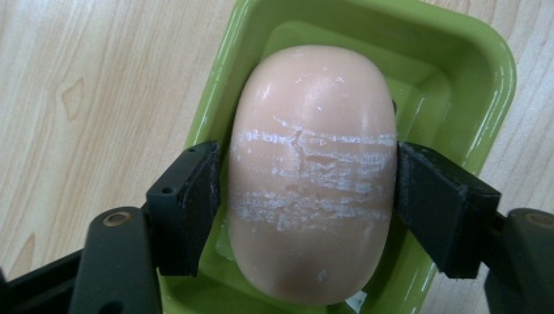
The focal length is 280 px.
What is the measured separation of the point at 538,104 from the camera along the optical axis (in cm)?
11.6

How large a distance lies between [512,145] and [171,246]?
136 millimetres

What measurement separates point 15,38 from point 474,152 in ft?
0.697

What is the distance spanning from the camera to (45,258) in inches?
5.82

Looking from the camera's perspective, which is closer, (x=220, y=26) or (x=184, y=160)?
(x=184, y=160)

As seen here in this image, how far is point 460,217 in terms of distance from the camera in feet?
0.213

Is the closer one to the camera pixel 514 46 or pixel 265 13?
pixel 265 13

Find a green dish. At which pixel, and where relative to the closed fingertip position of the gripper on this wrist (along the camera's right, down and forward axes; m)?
(485, 85), offset (0.058, -0.025, -0.019)

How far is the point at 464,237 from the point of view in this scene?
0.066m

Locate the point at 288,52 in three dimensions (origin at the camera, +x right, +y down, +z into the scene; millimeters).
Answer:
(3, -31, 86)

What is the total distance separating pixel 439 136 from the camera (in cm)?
10.7

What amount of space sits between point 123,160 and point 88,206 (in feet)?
0.102

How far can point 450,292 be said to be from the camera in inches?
4.87

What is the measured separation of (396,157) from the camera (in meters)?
0.085

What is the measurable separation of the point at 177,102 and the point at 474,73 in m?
0.121

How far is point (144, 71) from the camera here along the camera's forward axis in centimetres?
13.6

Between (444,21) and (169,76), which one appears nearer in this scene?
(444,21)

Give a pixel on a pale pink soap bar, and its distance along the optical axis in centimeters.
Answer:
(314,131), 7.6 centimeters

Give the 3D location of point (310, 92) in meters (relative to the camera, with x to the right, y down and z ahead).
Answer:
(0.009, -0.018, 0.078)
